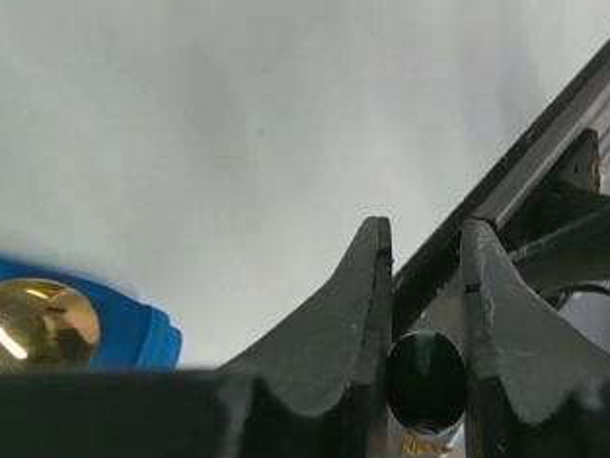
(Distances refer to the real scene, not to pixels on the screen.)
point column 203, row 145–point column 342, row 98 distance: 3.5 inches.
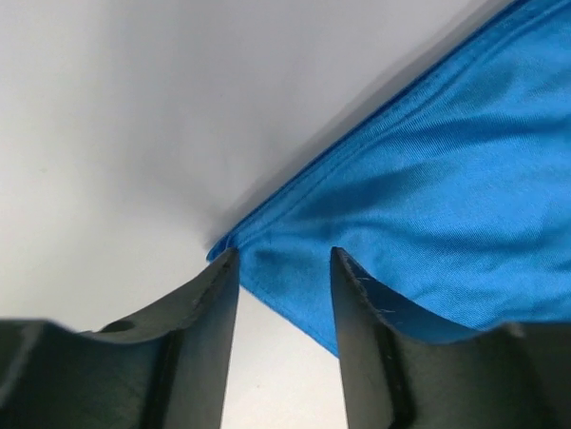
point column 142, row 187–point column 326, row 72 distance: 3.1 inches.
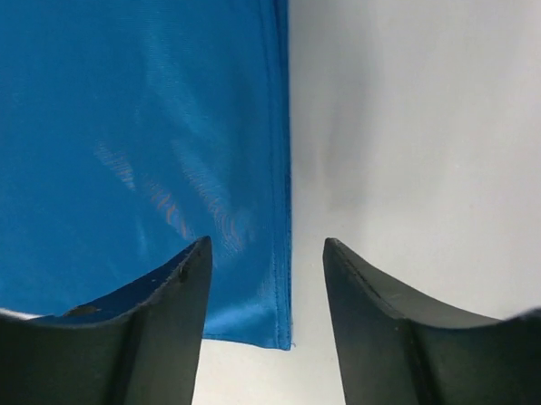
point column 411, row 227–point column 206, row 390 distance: 8.1 inches.
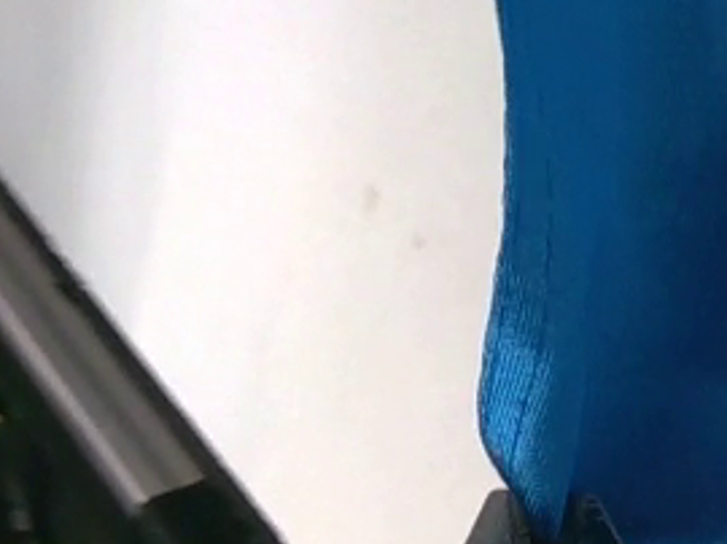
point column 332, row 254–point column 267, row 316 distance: 1.2 inches.
